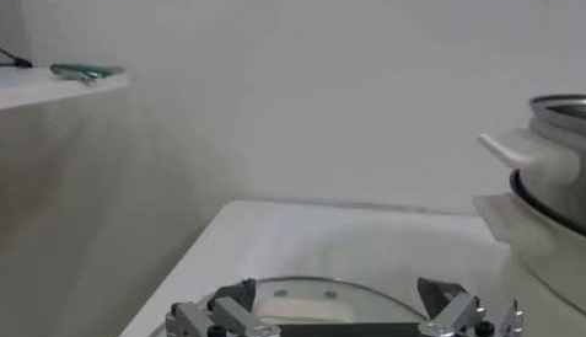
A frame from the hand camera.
the point at (328, 213) depth estimate - 25.6 in.
closer to viewer the point at (33, 10) vs the point at (237, 282) - The point at (237, 282).
estimated depth of the point at (435, 37) - 23.0 in.
camera-nearest of the point at (246, 277) and the point at (59, 164) - The point at (246, 277).
the point at (95, 202) distance from lens - 30.0 in.
